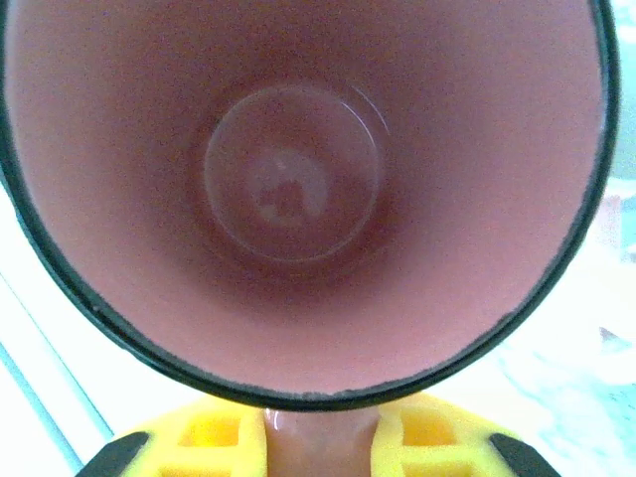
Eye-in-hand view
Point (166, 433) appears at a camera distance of 0.063 metres.
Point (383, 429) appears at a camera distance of 0.067 metres.
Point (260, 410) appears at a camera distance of 0.071 metres.
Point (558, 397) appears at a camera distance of 0.263 metres.
